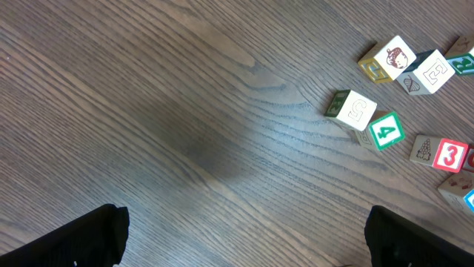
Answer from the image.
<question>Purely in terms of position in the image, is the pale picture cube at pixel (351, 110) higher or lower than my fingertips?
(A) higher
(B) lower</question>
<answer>A</answer>
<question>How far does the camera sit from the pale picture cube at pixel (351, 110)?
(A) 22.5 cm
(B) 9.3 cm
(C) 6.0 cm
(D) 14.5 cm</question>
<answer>A</answer>
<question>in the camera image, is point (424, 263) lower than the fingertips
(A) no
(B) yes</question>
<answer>B</answer>
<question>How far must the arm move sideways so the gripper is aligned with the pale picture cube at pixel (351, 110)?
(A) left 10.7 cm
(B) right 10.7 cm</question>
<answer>B</answer>
